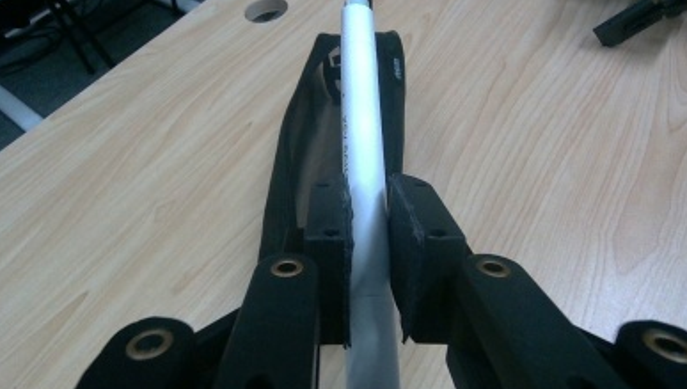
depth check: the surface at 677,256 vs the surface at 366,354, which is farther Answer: the surface at 677,256
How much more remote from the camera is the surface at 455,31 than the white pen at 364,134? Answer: 243 millimeters
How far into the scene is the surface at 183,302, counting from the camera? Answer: 245 millimeters
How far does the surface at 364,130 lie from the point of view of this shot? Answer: 130 millimeters
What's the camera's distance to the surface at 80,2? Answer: 1694 millimeters
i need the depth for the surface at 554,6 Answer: 377 millimeters
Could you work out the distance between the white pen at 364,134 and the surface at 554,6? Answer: 356 millimeters
